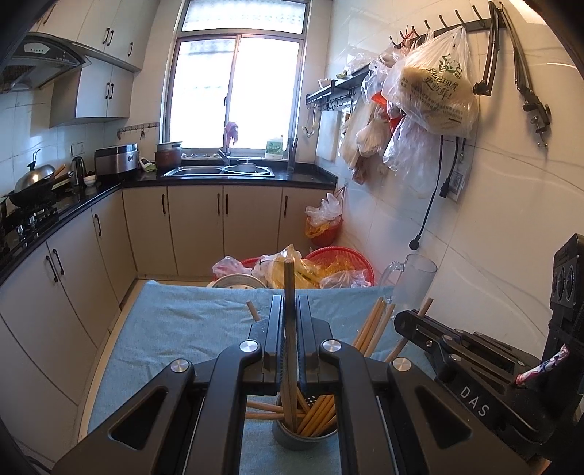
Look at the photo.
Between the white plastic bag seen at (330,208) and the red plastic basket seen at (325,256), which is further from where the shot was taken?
The white plastic bag.
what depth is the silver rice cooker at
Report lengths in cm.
Around 102.2 cm.
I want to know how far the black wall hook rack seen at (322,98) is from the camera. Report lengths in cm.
Around 127.5 cm.
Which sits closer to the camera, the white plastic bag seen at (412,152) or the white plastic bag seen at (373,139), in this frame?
The white plastic bag seen at (412,152).
